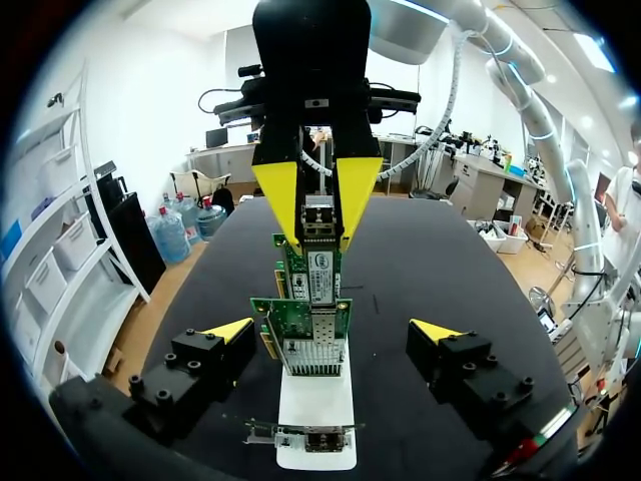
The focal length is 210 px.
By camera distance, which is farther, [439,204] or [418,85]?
[418,85]

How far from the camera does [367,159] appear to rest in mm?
90

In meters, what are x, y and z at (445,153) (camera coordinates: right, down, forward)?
(1.205, -0.959, 1.831)

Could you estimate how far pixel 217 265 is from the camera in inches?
14.62

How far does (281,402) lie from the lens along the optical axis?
0.179 meters

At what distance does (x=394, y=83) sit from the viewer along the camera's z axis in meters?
2.116

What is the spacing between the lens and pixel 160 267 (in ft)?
4.345

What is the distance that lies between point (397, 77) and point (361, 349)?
10.202 ft

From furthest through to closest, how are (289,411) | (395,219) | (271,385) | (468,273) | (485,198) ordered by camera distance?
(485,198), (395,219), (468,273), (271,385), (289,411)

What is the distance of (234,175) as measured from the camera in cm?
289.8

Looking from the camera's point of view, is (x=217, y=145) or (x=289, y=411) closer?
(x=289, y=411)

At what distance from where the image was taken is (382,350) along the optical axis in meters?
0.243

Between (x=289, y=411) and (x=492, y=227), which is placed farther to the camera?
(x=492, y=227)

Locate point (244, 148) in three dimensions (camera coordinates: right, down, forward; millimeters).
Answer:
(-974, -1094, 2079)

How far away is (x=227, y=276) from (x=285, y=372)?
0.701 ft

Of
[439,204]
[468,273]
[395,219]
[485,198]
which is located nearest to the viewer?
[468,273]

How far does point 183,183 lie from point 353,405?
2.207m

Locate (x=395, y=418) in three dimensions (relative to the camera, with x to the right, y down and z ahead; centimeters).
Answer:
(7.1, 19.1, 16.6)

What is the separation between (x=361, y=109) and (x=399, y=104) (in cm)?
2.9

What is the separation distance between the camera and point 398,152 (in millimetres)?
2451

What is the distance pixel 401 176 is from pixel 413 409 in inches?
120.84

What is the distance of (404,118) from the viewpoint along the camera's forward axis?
7.761ft

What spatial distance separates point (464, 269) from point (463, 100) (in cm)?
306.3
